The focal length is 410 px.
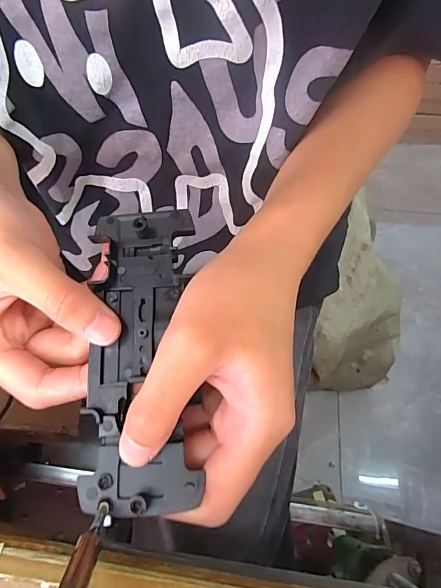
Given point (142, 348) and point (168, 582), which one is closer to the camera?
point (168, 582)

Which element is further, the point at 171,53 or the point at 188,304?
the point at 171,53

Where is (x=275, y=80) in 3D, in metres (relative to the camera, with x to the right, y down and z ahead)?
(0.029, -0.120, 0.226)

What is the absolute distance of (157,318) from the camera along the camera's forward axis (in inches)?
6.92

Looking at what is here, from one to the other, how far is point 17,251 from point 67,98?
0.432ft

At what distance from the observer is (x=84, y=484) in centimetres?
15.0

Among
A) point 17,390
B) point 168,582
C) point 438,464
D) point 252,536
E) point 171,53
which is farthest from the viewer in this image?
point 438,464

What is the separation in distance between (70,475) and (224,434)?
682 mm

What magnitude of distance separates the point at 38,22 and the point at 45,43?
0.42 inches

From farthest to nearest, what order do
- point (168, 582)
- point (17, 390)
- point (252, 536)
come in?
point (252, 536), point (17, 390), point (168, 582)

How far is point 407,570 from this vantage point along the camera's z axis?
0.53 metres

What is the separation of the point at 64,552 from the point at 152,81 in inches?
9.35

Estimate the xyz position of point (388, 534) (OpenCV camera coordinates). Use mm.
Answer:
(258, 375, 668)

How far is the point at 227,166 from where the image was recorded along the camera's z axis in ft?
0.93

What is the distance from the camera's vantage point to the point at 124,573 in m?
0.14

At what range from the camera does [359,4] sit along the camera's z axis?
181 millimetres

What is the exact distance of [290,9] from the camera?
0.20 metres

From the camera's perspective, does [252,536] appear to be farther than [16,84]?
Yes

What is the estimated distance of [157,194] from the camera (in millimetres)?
316

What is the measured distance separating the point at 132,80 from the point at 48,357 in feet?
0.55

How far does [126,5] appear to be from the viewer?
0.20 m

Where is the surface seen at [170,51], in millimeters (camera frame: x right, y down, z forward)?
(-29, -134, 217)

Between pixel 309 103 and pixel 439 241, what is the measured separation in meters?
1.09
